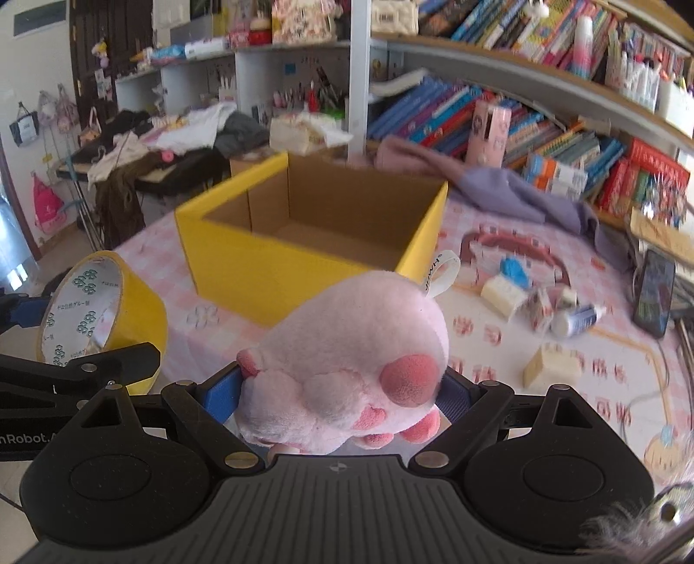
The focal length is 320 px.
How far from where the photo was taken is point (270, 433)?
109mm

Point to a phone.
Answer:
(652, 295)

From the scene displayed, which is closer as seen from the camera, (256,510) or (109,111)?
(256,510)

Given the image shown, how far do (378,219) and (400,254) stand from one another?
0.058 m

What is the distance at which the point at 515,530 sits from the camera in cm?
3.5

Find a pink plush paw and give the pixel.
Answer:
[347, 360]

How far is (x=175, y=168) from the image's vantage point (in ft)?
2.295

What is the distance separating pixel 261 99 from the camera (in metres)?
0.922

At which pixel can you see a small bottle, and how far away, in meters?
(577,317), 0.322 meters

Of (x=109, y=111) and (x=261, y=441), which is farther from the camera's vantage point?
(x=109, y=111)

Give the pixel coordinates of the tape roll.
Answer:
(142, 321)

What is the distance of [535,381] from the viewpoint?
0.892ft

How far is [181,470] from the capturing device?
0.165 ft

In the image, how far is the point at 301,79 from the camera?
946mm

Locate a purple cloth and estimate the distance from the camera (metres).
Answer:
(512, 191), 0.557 metres

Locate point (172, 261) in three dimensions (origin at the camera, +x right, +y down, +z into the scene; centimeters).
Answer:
(-24.3, -4.1, 43.7)

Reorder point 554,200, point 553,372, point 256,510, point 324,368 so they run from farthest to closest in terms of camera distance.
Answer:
point 554,200 > point 553,372 > point 324,368 > point 256,510

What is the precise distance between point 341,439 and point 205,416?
57mm

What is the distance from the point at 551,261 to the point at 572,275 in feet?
0.148

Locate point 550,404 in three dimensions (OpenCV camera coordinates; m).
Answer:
(0.059, 0.032, 0.071)

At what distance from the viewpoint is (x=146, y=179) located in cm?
68.7

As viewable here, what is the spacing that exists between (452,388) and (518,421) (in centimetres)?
2.6
